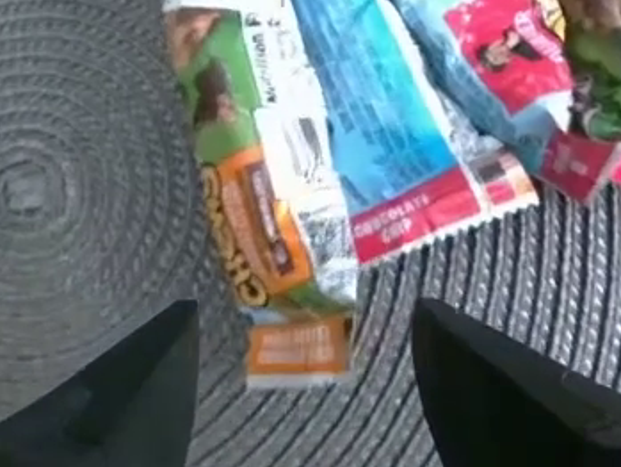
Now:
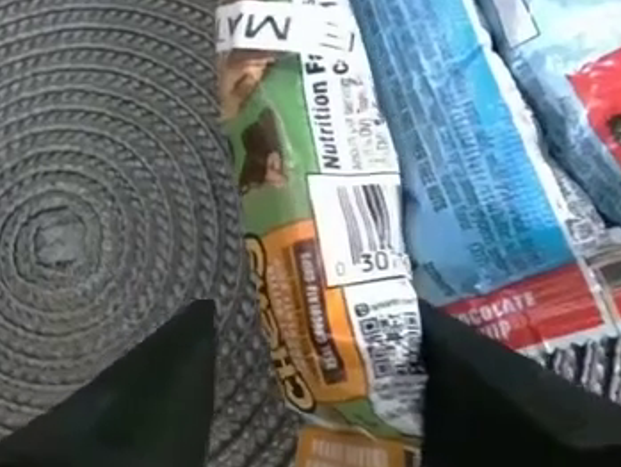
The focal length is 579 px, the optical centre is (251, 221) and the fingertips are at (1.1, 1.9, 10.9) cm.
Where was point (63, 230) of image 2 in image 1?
[28, 181]
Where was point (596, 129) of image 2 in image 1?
[467, 56]
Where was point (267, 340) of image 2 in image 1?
[220, 256]
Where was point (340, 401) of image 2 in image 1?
[291, 288]
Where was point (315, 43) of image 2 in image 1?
[252, 1]
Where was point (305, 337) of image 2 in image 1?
[259, 240]
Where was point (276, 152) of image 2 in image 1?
[225, 92]
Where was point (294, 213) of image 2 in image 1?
[244, 141]
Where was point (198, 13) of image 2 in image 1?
out of view
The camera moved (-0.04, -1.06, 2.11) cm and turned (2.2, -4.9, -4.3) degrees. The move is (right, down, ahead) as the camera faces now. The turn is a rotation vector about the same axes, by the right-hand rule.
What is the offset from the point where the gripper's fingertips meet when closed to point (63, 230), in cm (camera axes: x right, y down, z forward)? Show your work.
Same point in image 1: (28, 181)
Lens distortion: small
With the camera's turn undone = (28, 181) rotated by (-2.2, 4.9, 4.3) degrees = (86, 190)
Disparity in y = 190 - 230 = -40 px
Pixels from centre = 190 - 221 = -31 px
Depth = (focal length * move down - pixels from centre * move ahead) / disparity = (579 * (-1.06) - (-31) * 2.11) / (-40) = (-613.74 - (-65.41)) / (-40) = -548.33 / (-40) = 13.7 cm
Right of the camera = (x - centre x) * depth / focal length = (63 - 251) * 13.7 / 579 = -4.4 cm
Down from the camera = (y - centre y) * depth / focal length = (230 - 221) * 13.7 / 579 = 0.2 cm
Offset = (right, down, depth) - fingertips = (-4.4, 0.2, 13.7) - (1.1, 1.9, 10.9) = (-5.5, -1.7, 2.8) cm
Between the fingers? no
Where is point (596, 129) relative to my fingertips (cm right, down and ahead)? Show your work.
Same point in image 1: (467, 56)
Lens distortion: small
With the camera's turn undone = (467, 56) rotated by (-2.2, 4.9, 4.3) degrees = (534, 93)
Disparity in x = 534 - 596 = -62 px
Pixels from centre = 534 - 251 = 283 px
Depth = (focal length * move right - pixels from centre * move ahead) / disparity = (579 * (-0.04) - 283 * 2.11) / (-62) = (-23.16 - 597.13) / (-62) = -620.29 / (-62) = 10.0 cm
Right of the camera = (x - centre x) * depth / focal length = (596 - 251) * 10.0 / 579 = 6.0 cm
Down from the camera = (y - centre y) * depth / focal length = (129 - 221) * 10.0 / 579 = -1.6 cm
Offset = (right, down, depth) - fingertips = (6.0, -1.6, 10.0) - (1.1, 1.9, 10.9) = (4.9, -3.5, -0.9) cm
Between the fingers? no
